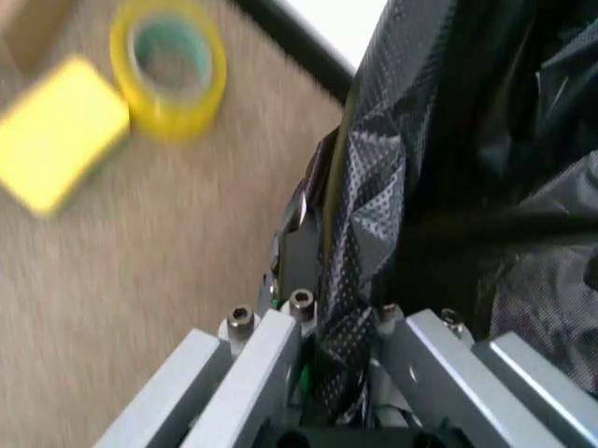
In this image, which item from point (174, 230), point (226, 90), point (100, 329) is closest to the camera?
point (100, 329)

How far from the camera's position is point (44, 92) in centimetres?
27.5

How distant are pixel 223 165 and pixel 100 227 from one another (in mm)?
138

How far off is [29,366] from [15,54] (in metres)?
0.217

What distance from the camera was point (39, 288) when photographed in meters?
0.266

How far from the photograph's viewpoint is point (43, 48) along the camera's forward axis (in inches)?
11.80

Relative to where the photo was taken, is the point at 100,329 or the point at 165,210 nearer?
the point at 100,329

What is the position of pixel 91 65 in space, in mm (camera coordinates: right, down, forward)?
(-217, -128, 316)

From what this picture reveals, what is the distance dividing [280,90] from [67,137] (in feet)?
0.823

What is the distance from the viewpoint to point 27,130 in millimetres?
264

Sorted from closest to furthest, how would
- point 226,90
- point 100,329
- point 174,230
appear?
point 100,329 → point 174,230 → point 226,90

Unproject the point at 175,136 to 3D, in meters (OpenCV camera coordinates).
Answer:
(-0.138, -0.077, 0.342)

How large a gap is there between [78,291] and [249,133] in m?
0.225

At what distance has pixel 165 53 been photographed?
355 mm

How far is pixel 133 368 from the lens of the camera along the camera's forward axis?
286 millimetres

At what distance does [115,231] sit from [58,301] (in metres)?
0.066

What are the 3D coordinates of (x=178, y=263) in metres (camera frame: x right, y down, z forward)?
(-0.125, 0.030, 0.322)

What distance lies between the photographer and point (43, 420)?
252 millimetres

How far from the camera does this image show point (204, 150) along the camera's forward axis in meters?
0.357

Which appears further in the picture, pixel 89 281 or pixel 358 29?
pixel 358 29

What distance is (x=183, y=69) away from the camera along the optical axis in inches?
14.12

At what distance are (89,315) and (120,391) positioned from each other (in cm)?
6.1

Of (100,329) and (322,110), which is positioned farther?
(322,110)
